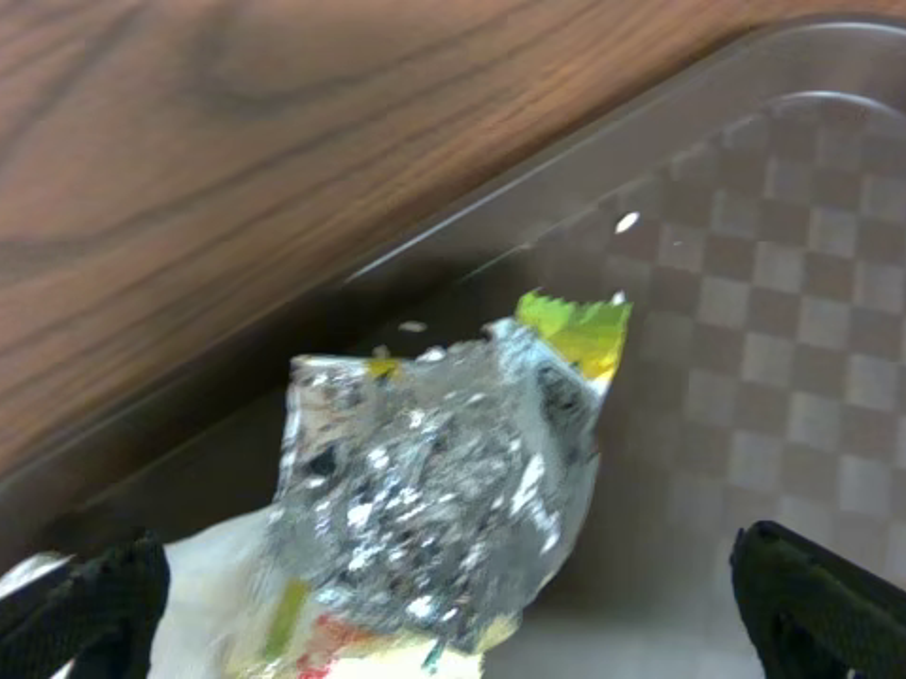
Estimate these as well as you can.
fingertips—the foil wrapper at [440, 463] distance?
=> around 1.9 cm
